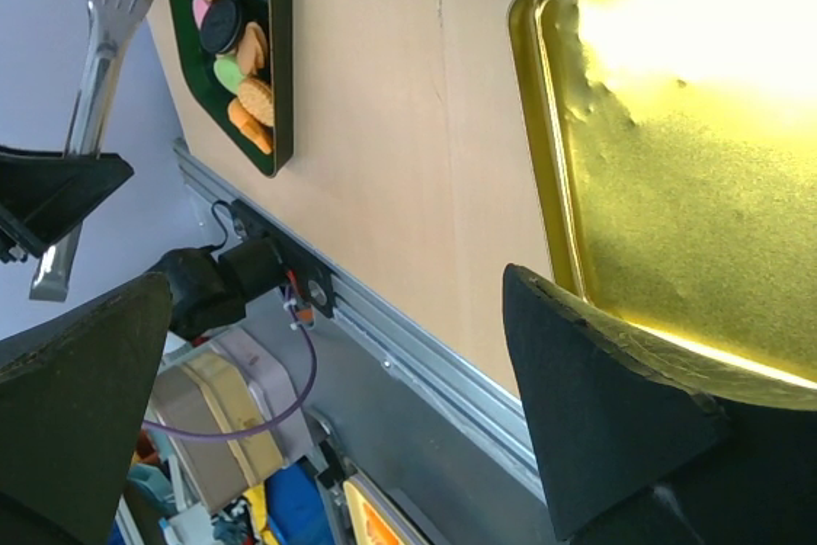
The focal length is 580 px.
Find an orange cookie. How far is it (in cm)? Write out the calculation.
Position in the image: (253, 45)
Edges: (252, 22), (252, 73)
Apparent size = 73 - 22 = 51 px
True size: about 3.9 cm
Distance = focal length * true size / apparent size = 580 * 3.9 / 51 = 44.4 cm
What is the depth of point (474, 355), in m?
0.42
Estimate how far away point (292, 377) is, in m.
0.86
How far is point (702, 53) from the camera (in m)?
0.20
